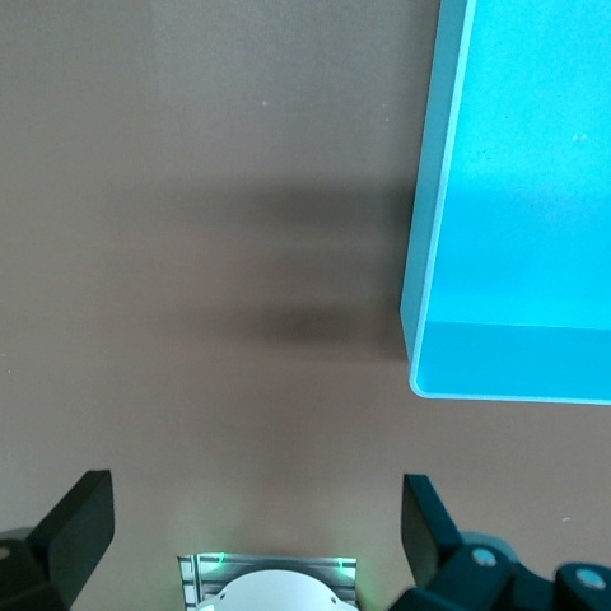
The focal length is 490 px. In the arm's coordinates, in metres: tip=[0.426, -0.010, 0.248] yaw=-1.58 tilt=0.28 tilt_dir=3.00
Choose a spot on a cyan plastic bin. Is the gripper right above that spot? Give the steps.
Cyan plastic bin: pixel (553, 273)
Where the gripper would land: (288, 262)
Gap right in the image ≈ 0.212 m
Gap up in the image ≈ -0.008 m
Image right, in the arm's axes = (cos(yaw), sin(yaw)) = (cos(-1.58), sin(-1.58)) = (-0.009, -1.000)
Image up, in the arm's axes = (-sin(yaw), cos(yaw)) = (1.000, -0.009)
Move = gap right * image right + gap up * image up = 0.212 * (-0.009, -1.000) + (-0.008) * (1.000, -0.009) = (-0.010, -0.212) m
Goal = tip + move = (0.426, -0.010) + (-0.010, -0.212) = (0.416, -0.222) m
Length of the move = sqrt((-0.010)^2 + (-0.212)^2) = 0.212 m
Lined up (within 0.02 m)? 0.212 >= 0.02, so no
